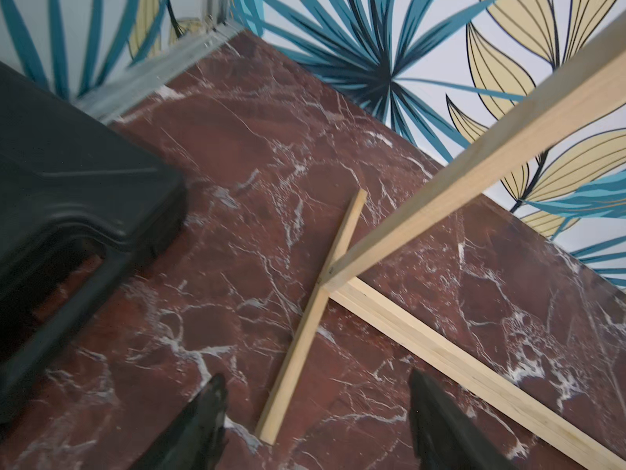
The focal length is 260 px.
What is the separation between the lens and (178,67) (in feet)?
1.173

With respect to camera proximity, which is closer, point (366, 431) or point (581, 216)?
point (366, 431)

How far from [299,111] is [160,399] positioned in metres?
0.368

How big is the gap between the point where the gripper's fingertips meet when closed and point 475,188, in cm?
10.7

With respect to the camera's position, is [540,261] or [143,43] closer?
[143,43]

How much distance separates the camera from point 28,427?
0.175m

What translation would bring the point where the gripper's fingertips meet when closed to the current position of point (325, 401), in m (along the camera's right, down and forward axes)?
(0.009, 0.094, 0.149)

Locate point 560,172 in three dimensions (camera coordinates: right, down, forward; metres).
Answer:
(0.440, -0.103, 0.456)

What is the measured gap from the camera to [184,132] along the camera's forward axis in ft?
1.027

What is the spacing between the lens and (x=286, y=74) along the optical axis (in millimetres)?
432

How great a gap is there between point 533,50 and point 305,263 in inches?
16.60

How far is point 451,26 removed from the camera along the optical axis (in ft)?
1.217

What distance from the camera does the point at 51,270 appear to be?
19.2cm

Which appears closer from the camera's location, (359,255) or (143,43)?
(359,255)

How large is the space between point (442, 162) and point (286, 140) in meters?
0.332

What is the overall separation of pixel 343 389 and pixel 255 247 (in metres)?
0.159

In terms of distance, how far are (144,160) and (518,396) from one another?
1.443ft

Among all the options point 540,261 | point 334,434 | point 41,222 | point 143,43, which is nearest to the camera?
point 41,222

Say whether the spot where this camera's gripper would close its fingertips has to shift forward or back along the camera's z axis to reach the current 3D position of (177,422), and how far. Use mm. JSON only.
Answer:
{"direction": "back", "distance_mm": 24}

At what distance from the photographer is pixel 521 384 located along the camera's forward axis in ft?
1.103

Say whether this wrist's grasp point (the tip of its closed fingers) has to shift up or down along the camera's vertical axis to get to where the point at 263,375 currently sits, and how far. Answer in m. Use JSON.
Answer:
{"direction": "down", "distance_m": 0.066}

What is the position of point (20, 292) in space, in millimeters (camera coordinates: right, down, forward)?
(-192, 35, 177)

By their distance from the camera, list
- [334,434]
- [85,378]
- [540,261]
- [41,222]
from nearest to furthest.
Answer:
[41,222], [85,378], [334,434], [540,261]

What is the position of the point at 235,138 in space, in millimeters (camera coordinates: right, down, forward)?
(-98, -116, 338)

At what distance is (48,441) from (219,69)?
0.405 metres

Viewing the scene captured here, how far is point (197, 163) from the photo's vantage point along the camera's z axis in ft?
0.992

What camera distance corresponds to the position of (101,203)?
18.8cm
